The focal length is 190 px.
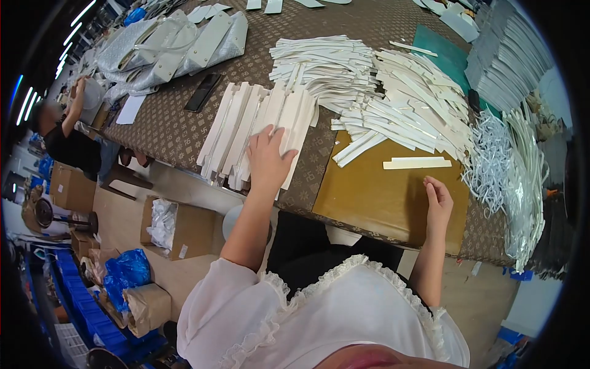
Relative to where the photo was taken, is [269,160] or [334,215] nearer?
[269,160]

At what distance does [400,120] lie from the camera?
42.2cm

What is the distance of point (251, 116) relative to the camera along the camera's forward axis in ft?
1.396

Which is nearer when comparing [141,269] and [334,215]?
[334,215]

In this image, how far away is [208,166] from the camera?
1.406 feet

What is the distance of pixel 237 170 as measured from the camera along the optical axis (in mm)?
417

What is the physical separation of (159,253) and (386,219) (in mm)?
1121

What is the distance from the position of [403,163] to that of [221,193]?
47.09 inches

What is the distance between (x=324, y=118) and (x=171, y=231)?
39.86 inches

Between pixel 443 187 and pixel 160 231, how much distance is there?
1305 millimetres

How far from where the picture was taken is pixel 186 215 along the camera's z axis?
914 millimetres

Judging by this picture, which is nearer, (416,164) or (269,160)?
(269,160)

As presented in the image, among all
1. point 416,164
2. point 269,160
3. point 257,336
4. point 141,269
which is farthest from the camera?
point 141,269

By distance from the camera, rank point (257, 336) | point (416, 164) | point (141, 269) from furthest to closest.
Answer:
point (141, 269) → point (416, 164) → point (257, 336)

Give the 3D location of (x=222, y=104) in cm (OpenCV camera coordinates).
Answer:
(-17.7, -20.3, 43.5)

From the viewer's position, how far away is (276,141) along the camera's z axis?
0.362 metres

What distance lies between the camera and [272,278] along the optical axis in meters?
0.228

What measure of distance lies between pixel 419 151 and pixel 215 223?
4.171ft

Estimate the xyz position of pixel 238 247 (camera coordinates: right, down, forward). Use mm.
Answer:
(-104, 124, 342)

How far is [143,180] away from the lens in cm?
148.2

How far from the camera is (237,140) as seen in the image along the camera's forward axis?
42.3 centimetres

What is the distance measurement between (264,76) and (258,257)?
1.694 feet

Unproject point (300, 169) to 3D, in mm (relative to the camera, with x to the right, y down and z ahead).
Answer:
(20, -32, 445)
